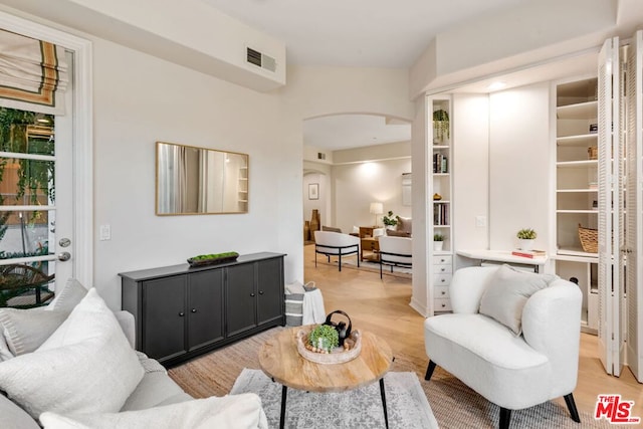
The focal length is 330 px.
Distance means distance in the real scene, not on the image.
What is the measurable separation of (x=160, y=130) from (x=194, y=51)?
72 cm

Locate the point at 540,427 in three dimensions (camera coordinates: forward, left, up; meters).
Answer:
(1.93, -1.27, -1.24)

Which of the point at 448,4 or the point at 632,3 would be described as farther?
the point at 448,4

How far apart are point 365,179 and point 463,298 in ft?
24.3

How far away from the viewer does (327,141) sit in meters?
8.58

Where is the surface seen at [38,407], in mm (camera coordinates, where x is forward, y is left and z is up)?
(1017, 867, -591)

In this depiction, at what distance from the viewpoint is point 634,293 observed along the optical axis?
2.50m

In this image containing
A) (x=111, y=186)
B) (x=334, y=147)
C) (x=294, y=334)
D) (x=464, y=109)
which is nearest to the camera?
(x=294, y=334)

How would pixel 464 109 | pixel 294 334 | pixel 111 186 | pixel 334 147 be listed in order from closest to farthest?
pixel 294 334 → pixel 111 186 → pixel 464 109 → pixel 334 147

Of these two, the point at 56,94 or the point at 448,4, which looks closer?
the point at 56,94

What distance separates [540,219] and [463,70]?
173cm

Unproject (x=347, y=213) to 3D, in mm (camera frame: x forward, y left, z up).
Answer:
(10195, -787, 31)

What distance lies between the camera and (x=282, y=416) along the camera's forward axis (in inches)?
70.9

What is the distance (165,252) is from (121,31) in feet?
5.79

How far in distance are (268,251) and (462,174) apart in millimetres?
2405

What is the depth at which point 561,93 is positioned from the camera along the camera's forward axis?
3689 mm

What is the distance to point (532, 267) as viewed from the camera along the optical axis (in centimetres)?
324

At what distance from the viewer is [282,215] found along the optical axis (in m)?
3.98

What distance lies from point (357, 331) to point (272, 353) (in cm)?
53

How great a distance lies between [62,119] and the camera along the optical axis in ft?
7.87

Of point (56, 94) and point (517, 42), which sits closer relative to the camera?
point (56, 94)

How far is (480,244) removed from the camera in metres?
3.83

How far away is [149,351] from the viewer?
8.22 feet
